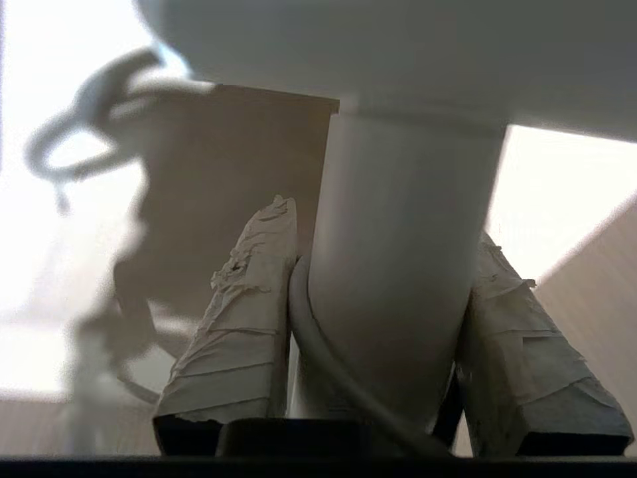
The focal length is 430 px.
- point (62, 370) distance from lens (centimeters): 22.0
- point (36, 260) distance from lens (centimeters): 17.5
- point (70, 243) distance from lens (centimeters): 17.2
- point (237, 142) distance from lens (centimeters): 16.0
